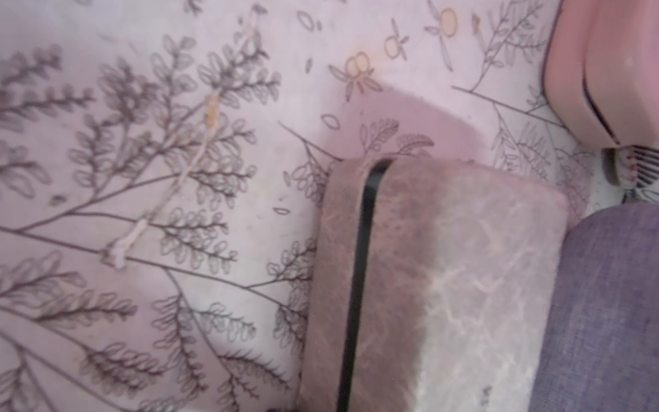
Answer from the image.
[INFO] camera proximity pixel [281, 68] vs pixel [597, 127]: Pixel [281, 68].
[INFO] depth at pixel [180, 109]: 7.0 cm.
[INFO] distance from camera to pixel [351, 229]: 8.3 cm.
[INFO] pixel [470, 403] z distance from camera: 8.3 cm.
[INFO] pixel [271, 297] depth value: 8.8 cm.
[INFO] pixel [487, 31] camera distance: 13.2 cm.
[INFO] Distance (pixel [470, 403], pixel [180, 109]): 9.4 cm.
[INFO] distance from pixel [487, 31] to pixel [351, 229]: 9.5 cm.
